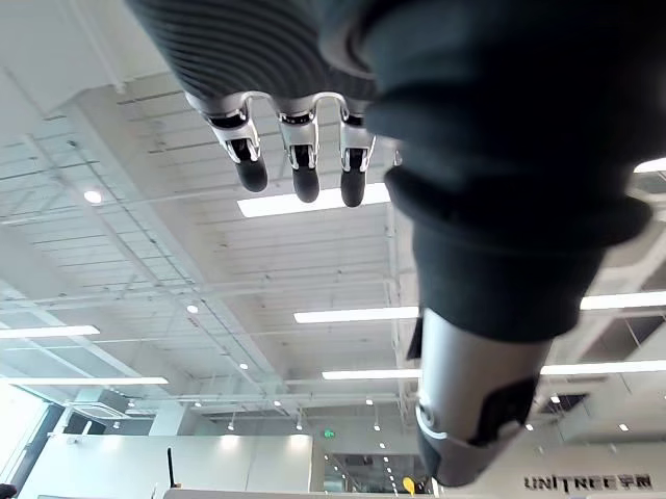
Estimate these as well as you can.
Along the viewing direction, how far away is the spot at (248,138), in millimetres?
153 millimetres.

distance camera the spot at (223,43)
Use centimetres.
6.8 centimetres.

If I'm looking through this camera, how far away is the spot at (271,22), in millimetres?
61 millimetres.

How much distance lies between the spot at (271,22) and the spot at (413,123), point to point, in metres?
0.035 metres.

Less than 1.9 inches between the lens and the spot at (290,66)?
No.

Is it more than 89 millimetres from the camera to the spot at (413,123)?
No.

